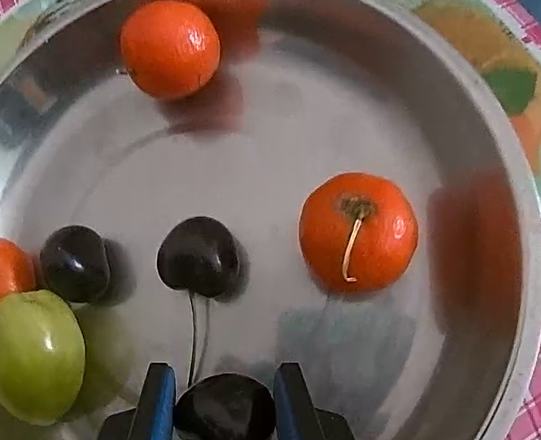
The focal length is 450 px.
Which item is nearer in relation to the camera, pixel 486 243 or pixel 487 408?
pixel 487 408

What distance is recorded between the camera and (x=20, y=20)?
0.712ft

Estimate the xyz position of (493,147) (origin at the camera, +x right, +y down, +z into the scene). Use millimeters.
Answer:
(69, -23, 126)

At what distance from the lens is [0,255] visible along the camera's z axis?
0.493 feet

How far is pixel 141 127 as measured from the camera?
18.2 centimetres

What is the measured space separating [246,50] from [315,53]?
0.03m

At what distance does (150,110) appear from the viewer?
183 millimetres

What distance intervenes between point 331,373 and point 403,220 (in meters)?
0.06

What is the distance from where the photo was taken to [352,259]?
0.406ft

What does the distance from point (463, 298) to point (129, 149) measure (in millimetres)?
141

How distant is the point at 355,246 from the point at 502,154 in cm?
5.5

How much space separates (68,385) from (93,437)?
3.1cm

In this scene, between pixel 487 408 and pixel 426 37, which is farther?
pixel 426 37

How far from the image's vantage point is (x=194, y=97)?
0.594 ft

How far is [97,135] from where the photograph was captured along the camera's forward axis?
184 mm

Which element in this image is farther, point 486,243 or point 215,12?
point 215,12

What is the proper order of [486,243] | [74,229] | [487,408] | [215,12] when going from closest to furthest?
[487,408] → [486,243] → [74,229] → [215,12]

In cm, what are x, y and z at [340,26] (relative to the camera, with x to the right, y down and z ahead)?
(2.8, -7.3, 15.7)

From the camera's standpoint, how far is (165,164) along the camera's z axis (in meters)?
0.18

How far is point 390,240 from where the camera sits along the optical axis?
0.12 m

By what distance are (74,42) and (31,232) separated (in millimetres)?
86

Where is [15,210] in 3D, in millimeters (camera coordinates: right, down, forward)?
(-114, -6, 179)

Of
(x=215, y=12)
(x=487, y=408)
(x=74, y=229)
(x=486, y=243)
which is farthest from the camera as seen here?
(x=215, y=12)
